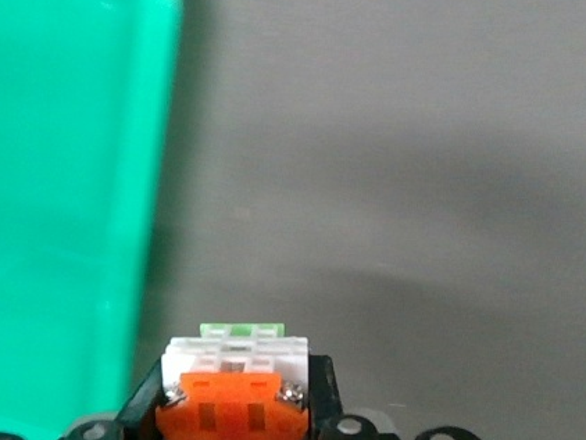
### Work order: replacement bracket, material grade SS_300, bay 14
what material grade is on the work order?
The material grade is SS_300.

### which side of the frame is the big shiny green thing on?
the left side

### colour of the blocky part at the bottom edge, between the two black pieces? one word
orange

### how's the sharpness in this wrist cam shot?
a bit soft and blurry

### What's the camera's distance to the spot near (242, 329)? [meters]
0.159 m

